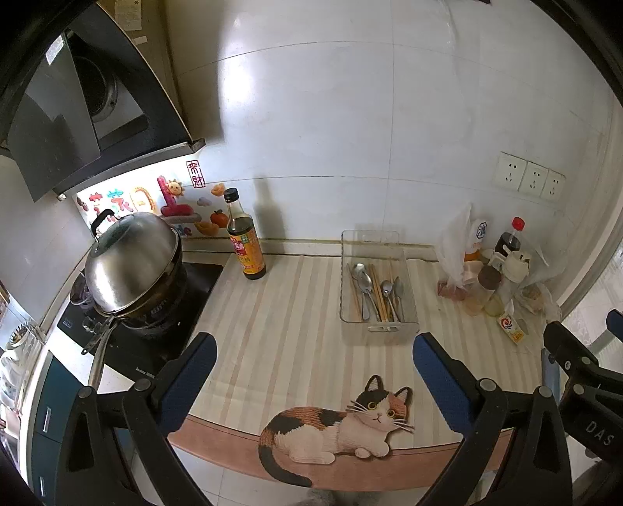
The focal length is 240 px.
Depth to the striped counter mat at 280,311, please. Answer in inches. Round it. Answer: 21
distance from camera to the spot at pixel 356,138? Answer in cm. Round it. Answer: 43
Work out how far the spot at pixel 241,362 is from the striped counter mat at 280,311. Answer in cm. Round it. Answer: 15
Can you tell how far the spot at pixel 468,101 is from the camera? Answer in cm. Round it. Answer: 31
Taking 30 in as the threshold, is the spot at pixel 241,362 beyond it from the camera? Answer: nope
